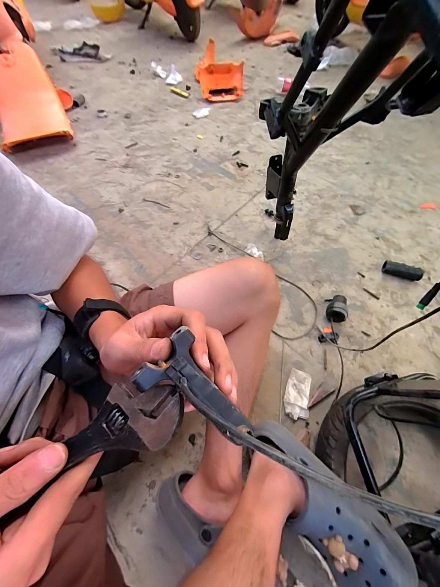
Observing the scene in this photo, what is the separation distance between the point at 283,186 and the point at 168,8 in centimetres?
176.4

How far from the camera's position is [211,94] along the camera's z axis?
1.192 meters

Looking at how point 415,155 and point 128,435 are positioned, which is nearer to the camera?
point 128,435

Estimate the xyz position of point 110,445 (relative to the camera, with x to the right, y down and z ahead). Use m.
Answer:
(-0.074, 0.103, 0.165)

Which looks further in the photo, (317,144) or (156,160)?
(156,160)

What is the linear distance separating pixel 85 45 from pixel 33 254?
6.925 ft

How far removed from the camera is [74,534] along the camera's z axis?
25.9cm

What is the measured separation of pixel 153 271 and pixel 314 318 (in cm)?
48.4

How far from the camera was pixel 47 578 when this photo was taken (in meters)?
0.220

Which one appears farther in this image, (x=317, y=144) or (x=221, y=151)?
(x=221, y=151)

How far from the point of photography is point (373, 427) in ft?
1.727

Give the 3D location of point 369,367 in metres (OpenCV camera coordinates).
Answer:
(0.360, 0.178, 0.586)

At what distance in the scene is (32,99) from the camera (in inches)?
42.04

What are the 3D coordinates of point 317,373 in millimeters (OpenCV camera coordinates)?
(232, 189, 578)

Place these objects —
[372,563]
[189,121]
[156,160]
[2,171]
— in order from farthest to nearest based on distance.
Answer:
[189,121], [156,160], [372,563], [2,171]

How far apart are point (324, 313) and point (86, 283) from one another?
0.573m

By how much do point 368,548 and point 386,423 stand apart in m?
0.270

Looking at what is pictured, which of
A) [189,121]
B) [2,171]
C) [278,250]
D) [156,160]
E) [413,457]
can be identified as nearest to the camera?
[2,171]

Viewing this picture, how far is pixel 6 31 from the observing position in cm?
97.7

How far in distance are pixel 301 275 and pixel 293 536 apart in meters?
0.583

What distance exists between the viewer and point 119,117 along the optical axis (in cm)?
115.9

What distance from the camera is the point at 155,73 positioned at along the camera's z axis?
132.5cm

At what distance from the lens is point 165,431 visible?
16.1 centimetres
